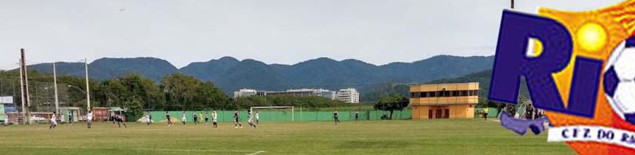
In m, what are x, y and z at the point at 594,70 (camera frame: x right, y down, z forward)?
(2.00, -0.05, 4.03)

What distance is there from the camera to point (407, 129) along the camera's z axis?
36.3 m

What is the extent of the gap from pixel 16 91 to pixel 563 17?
3006 inches

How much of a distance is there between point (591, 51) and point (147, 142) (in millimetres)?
20381

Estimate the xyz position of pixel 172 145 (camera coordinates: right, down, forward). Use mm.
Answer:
(-5320, 2493, 20253)

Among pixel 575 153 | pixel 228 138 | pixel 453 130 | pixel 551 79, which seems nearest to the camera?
pixel 551 79

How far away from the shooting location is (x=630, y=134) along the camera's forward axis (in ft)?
13.4

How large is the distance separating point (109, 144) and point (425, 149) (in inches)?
459

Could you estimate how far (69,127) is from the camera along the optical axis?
46763mm

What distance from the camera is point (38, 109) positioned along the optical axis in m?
72.7

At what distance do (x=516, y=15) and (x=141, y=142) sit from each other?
803 inches

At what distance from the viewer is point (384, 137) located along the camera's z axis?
24663 mm

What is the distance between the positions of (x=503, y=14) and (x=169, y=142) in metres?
19.8

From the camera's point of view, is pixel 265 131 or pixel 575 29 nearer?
pixel 575 29

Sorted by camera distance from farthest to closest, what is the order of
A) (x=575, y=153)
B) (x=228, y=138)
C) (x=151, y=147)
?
(x=228, y=138) > (x=151, y=147) > (x=575, y=153)

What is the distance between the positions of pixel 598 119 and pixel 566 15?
2.63 feet

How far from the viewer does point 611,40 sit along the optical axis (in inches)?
159

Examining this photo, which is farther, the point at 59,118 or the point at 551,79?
the point at 59,118

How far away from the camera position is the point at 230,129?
38.9 meters

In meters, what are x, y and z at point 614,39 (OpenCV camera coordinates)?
(2.15, -0.28, 4.05)

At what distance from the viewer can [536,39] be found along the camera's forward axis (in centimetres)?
398

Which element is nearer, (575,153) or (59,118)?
(575,153)

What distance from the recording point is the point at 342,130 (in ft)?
117
